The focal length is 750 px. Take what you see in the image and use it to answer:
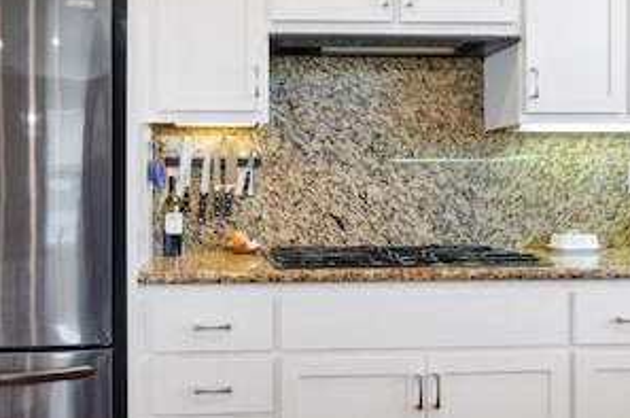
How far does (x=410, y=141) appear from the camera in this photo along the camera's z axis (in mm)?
3001

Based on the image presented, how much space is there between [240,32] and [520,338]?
1.33 meters

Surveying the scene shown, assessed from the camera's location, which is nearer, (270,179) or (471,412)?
(471,412)

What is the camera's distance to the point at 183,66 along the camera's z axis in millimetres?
2497

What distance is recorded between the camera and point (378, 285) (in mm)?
2319

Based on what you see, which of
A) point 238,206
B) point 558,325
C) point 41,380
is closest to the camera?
point 41,380

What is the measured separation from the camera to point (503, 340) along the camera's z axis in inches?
93.8

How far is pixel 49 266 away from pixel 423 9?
1511 millimetres

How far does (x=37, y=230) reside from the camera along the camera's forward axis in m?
2.02

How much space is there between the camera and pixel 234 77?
2522 millimetres

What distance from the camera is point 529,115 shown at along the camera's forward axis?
272cm

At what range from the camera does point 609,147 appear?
3.16 meters

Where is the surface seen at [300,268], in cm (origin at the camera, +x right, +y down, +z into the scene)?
(-5, 19, 235)

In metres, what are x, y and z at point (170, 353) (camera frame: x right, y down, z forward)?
(-0.43, 0.43, 2.21)

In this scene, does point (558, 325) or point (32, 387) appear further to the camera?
point (558, 325)

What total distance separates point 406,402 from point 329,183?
950 mm

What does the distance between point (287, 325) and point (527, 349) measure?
747 millimetres

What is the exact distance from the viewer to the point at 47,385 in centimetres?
202

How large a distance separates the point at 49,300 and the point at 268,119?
111 cm

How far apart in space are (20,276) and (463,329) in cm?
133

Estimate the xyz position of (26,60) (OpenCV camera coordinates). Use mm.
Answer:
(-799, -411, 2011)

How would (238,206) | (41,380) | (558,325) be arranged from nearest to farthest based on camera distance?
1. (41,380)
2. (558,325)
3. (238,206)

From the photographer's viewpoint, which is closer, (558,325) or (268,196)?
(558,325)
